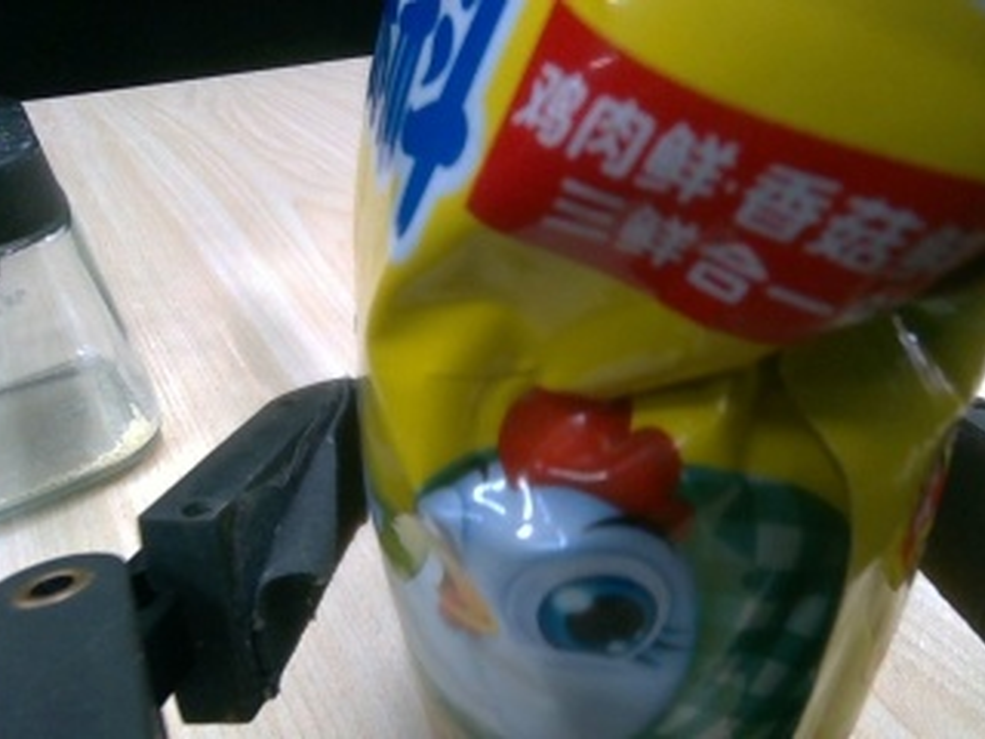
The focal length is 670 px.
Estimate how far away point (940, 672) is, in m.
0.134
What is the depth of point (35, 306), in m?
0.146
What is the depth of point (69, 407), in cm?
19.0
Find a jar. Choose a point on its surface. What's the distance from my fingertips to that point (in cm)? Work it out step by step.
Where the fingertips would meet: pixel (612, 408), depth ~ 11.2 cm
Jar: pixel (1, 355), depth ~ 14.7 cm
Forward = object depth - fingertip depth = 14.7 - 11.2 = 3.5 cm
Right of the fingertips ~ -13.2 cm
Down from the fingertips ~ -1.0 cm
Distance = sqrt(forward**2 + right**2 + down**2) = sqrt(3.5**2 + (-13.2)**2 + (-1.0)**2) = 13.7 cm
